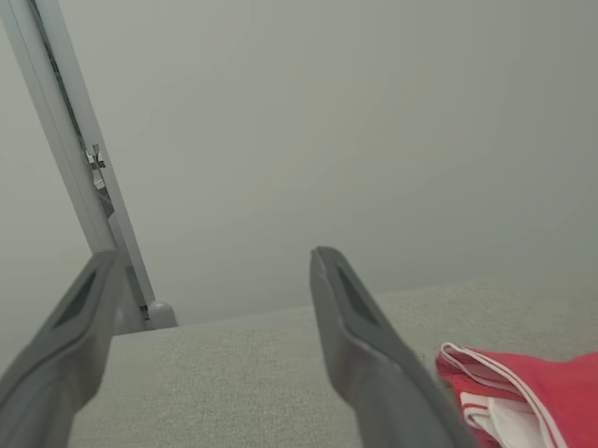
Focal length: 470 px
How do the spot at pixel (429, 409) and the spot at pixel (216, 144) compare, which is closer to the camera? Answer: spot at pixel (429, 409)
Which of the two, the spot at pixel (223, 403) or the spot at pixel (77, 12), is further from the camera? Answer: spot at pixel (77, 12)
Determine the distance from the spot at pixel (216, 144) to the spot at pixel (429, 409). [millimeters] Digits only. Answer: 583
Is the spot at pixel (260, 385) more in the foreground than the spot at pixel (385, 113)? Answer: Yes.
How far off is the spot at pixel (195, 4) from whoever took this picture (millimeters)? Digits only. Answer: 547
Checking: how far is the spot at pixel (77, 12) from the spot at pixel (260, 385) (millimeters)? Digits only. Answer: 497
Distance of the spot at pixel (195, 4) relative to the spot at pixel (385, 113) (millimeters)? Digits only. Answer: 276
